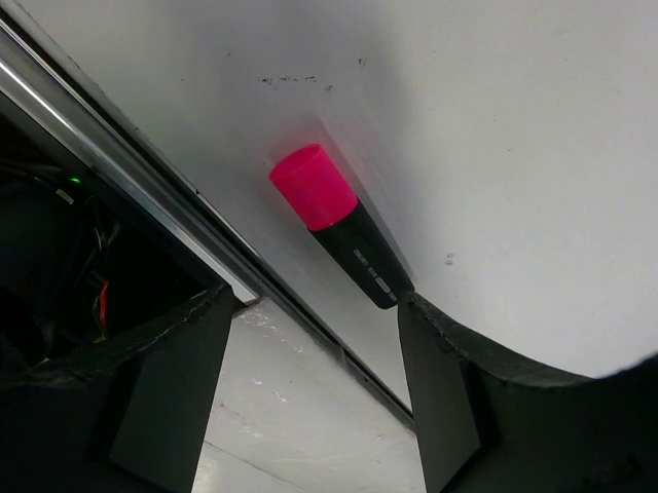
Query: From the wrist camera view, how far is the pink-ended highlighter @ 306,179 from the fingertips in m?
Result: 0.048
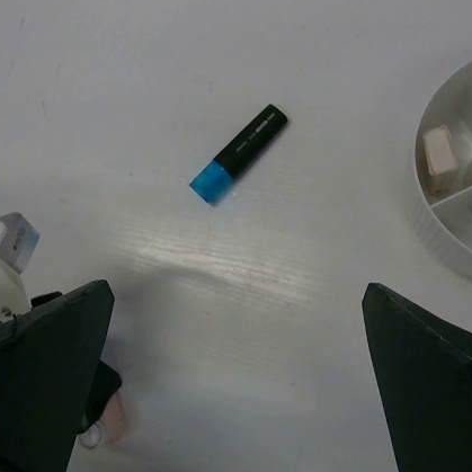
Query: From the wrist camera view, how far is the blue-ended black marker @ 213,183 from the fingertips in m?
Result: 0.252
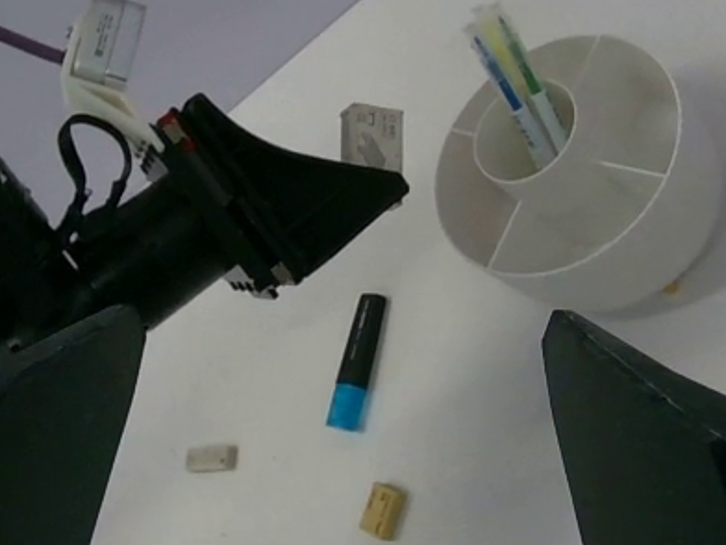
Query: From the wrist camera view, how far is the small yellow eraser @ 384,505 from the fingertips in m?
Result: 0.372
